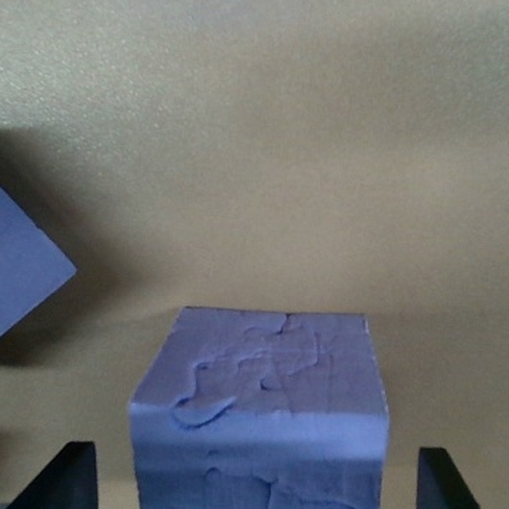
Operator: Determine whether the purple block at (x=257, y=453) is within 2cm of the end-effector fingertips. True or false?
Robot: false
